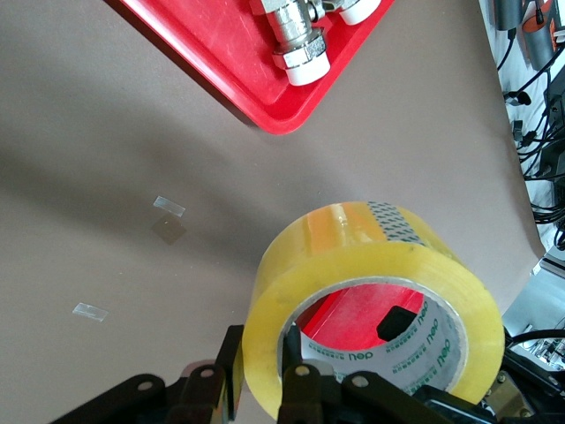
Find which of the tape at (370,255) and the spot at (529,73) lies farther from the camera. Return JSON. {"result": "spot at (529,73)"}
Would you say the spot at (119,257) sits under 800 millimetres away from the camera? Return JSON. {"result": true}
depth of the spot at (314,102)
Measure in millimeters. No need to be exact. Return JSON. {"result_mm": 340}
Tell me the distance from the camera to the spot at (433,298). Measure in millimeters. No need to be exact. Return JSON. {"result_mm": 132}
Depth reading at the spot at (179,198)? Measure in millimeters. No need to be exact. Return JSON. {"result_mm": 336}
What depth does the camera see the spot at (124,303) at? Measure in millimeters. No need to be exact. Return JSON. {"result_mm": 352}
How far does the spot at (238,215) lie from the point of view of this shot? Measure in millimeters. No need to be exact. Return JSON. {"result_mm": 381}
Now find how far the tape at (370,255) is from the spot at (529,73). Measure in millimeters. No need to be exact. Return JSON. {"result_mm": 613}
